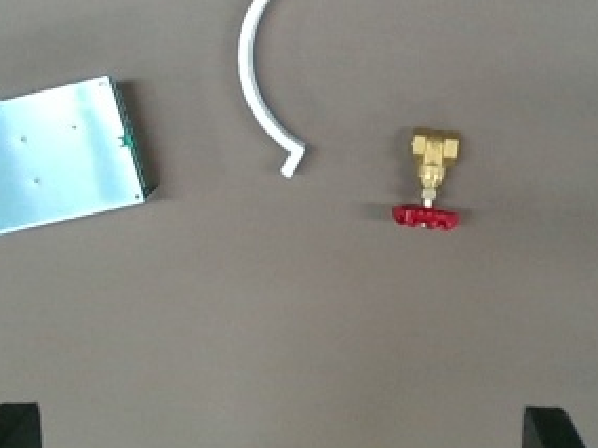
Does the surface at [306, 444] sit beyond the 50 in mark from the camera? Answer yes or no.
no
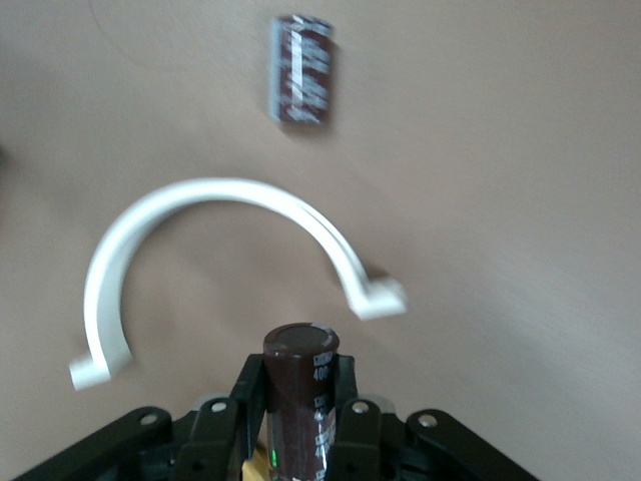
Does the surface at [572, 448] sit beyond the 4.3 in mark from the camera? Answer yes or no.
yes
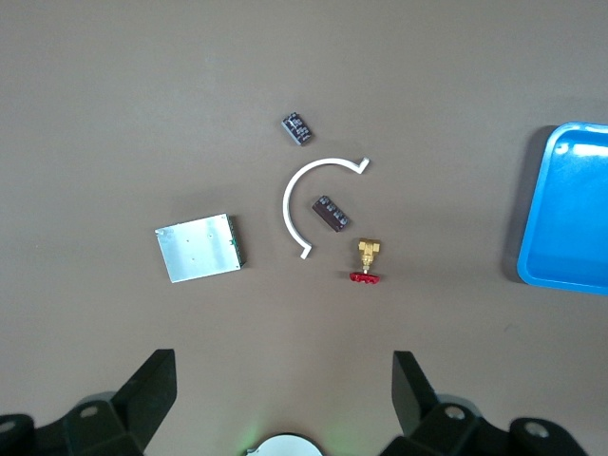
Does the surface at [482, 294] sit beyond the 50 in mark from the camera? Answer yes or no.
no
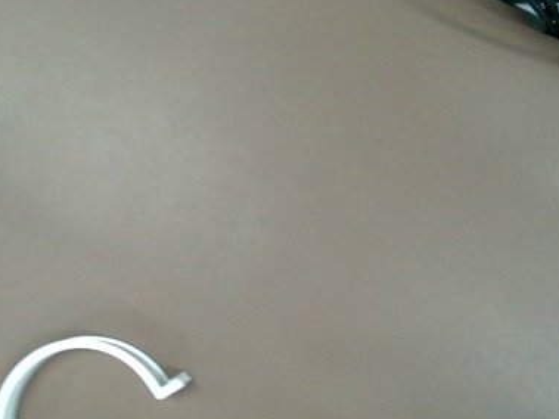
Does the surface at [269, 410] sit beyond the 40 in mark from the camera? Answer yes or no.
no
